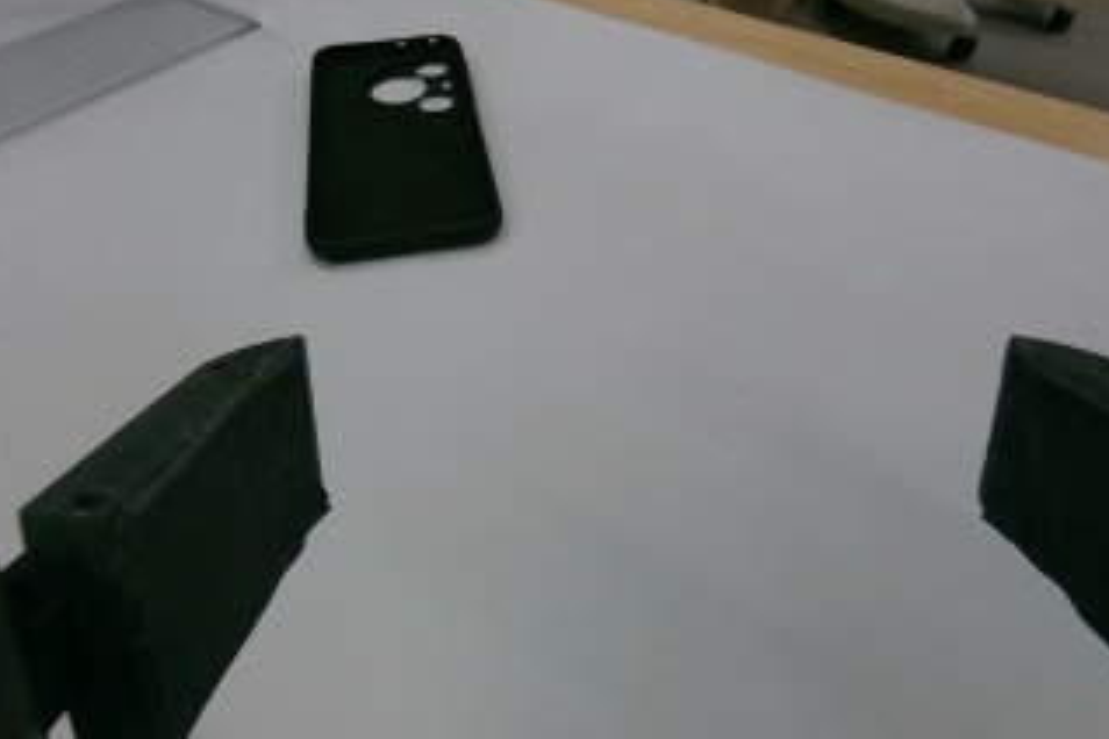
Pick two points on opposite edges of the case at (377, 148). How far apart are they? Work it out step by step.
True size ≈ 7.9 cm
Edge pixels: (309, 158), (482, 135)
Apparent size = √((482 − 309)² + (158 − 135)²) = 175 px
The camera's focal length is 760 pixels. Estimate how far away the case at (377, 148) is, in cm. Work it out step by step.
Distance from the camera = focal length × true size ÷ apparent size = 760 × 7.9 ÷ 175 = 34.3 cm
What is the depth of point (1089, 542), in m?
0.079
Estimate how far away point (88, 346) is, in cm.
26.3
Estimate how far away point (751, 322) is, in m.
0.276
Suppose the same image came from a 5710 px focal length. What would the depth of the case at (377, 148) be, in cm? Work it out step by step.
Distance from the camera = focal length × true size ÷ apparent size = 5710 × 7.9 ÷ 175 = 257.8 cm
